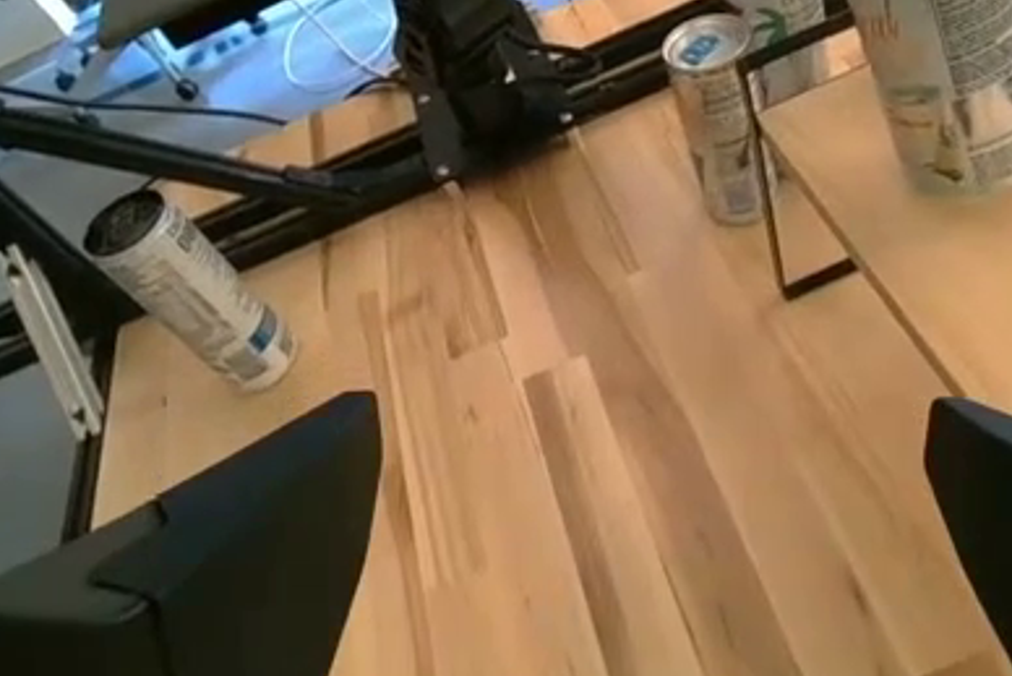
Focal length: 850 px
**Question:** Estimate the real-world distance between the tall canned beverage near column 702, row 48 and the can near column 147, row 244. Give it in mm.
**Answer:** Close to 350 millimeters.

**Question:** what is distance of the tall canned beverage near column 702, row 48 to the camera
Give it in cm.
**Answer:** Somewhere near 50.1 centimeters.

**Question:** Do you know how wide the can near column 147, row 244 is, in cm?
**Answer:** Around 5.6 centimeters, I'd say.

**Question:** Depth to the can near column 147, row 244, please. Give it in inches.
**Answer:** Roughly 19.7 inches.

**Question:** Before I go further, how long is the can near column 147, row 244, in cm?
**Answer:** around 16.0 centimeters

